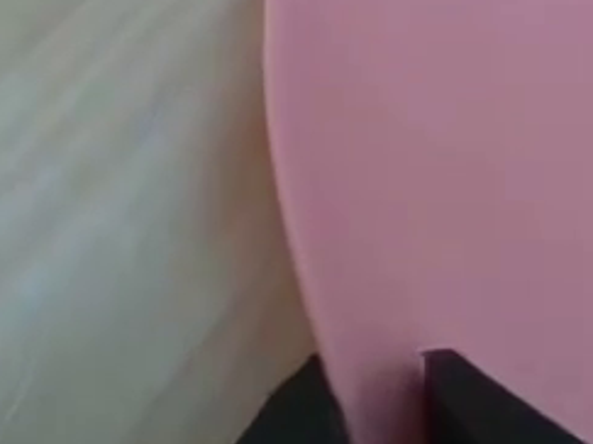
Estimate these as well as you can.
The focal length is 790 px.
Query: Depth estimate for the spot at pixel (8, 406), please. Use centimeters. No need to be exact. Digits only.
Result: 10
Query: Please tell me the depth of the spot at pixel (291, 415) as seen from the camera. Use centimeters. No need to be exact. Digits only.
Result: 8
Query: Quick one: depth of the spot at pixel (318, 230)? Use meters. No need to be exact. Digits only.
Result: 0.11
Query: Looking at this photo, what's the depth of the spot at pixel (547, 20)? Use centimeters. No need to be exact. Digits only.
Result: 13
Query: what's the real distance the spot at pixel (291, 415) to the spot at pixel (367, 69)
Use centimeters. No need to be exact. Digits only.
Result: 6
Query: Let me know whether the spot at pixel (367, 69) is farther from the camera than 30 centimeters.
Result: Nope.
